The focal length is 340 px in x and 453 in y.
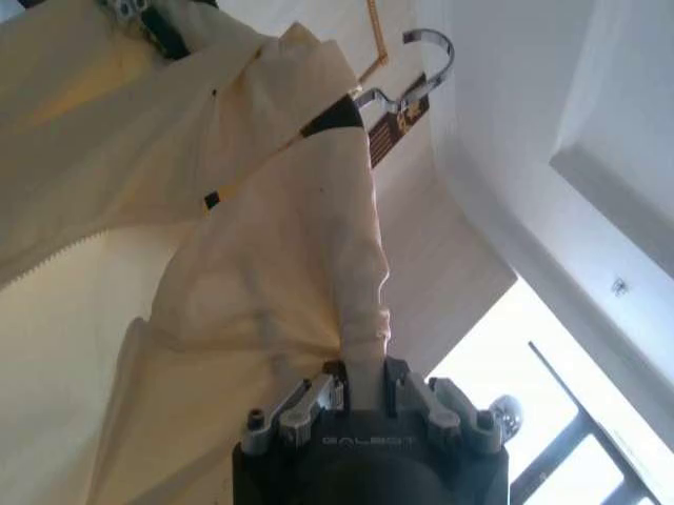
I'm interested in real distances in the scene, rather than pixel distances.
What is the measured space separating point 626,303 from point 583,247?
1.308 feet

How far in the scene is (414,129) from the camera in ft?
10.26

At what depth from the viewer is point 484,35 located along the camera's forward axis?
7.372ft

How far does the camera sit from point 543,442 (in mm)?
3806

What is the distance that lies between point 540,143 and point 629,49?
728 millimetres

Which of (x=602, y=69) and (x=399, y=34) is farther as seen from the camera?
(x=399, y=34)

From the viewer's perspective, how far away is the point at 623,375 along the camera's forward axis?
107.38 inches

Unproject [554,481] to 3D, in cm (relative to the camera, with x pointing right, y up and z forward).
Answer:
(236.8, -185.5, 373.7)

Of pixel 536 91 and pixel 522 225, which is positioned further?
pixel 522 225

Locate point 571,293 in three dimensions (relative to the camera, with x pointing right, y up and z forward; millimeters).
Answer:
(1993, -230, 2924)

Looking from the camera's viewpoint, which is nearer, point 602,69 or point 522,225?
point 602,69

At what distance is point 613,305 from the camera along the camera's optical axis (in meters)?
2.58

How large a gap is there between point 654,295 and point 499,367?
2.08 metres

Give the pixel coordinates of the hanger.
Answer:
[449, 61]

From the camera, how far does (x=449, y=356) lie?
326.2cm

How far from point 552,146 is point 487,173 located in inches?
36.15

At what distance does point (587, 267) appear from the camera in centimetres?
262.0

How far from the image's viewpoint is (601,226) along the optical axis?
2248mm
